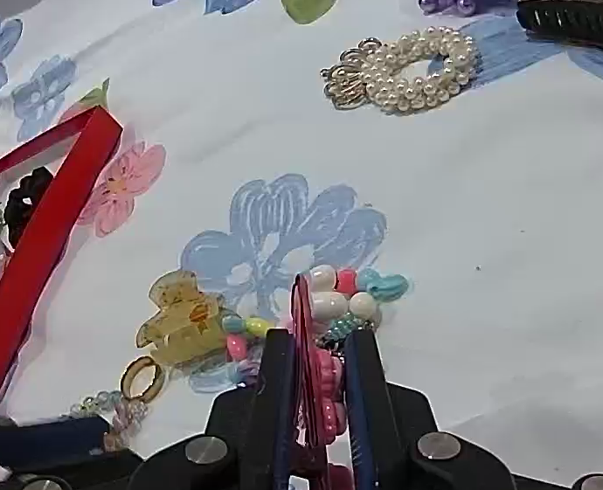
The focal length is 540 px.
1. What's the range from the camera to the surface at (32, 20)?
55.1 centimeters.
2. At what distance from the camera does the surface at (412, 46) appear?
26.3 centimeters.
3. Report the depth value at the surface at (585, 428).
12.8 centimeters.
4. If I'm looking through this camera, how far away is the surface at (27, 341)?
30.3 centimeters.
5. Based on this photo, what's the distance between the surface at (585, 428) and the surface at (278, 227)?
15.9 centimeters.
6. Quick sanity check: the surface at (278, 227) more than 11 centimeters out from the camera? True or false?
True.
